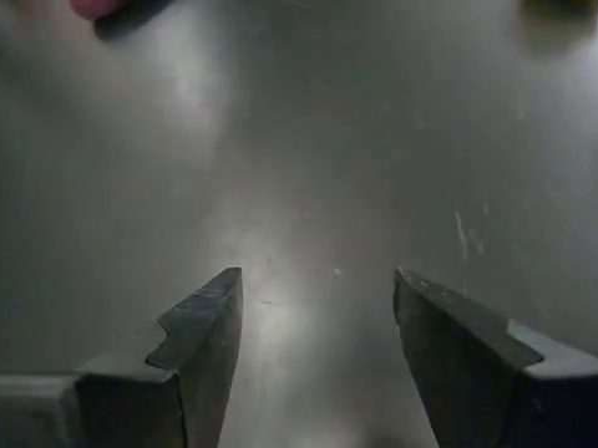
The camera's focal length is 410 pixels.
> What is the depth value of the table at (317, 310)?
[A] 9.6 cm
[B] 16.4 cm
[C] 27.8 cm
C
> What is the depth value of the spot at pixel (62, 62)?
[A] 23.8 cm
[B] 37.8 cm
B
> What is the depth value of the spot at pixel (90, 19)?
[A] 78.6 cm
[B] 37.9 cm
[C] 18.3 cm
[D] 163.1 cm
B
